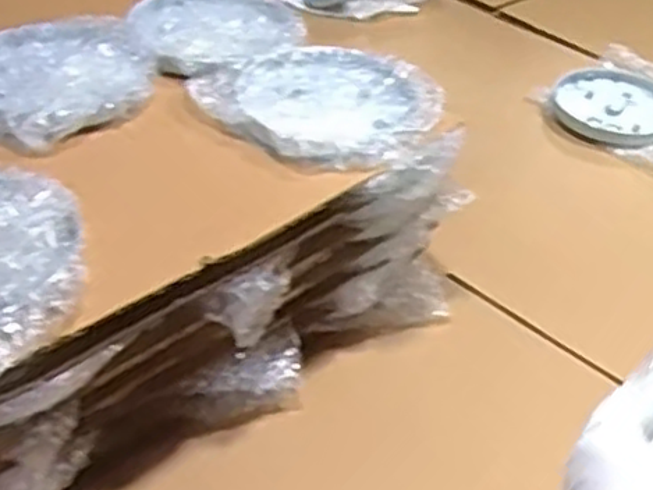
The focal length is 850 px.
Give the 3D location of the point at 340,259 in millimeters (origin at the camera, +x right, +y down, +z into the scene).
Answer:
(10, 10, 587)

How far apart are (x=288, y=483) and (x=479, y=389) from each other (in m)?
0.162

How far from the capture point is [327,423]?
59.4cm

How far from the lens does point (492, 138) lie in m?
0.843

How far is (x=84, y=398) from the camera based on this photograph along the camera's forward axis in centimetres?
48.0

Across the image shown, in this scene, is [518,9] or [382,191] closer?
[382,191]

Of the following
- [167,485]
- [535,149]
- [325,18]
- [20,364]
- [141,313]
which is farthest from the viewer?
[325,18]

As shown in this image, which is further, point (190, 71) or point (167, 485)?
point (190, 71)

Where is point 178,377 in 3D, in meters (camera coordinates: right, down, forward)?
(-0.092, 0.082, 0.541)

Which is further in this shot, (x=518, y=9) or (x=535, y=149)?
(x=518, y=9)

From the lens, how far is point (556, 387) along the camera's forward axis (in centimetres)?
65.8

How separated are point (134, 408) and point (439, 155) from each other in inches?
10.29

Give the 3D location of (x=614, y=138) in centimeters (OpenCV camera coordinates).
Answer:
(29.7, -11.0, 85.3)

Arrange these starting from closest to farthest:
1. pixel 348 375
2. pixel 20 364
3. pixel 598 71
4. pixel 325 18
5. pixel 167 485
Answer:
pixel 20 364 < pixel 167 485 < pixel 348 375 < pixel 598 71 < pixel 325 18

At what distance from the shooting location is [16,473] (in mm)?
477

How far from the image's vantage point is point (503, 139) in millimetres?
835

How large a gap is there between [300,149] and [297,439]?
0.196 metres

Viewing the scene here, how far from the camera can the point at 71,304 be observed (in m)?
0.442

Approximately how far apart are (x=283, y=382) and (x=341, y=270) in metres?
0.086

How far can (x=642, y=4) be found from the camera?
1.120 meters

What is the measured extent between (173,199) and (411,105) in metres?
0.185

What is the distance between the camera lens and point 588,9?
1.103 metres

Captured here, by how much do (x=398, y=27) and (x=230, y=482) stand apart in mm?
654
